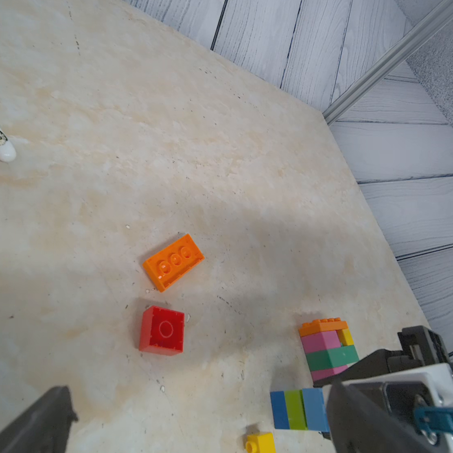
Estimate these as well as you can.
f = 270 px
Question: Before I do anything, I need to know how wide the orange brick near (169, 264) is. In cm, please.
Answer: 3.1 centimetres

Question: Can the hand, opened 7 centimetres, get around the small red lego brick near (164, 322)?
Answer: Yes

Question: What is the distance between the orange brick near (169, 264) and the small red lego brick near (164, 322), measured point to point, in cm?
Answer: 5.5 centimetres

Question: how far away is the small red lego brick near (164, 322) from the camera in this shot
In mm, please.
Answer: 228 millimetres

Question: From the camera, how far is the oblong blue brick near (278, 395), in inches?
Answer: 10.8 inches

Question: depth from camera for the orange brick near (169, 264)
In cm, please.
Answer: 26.5 centimetres

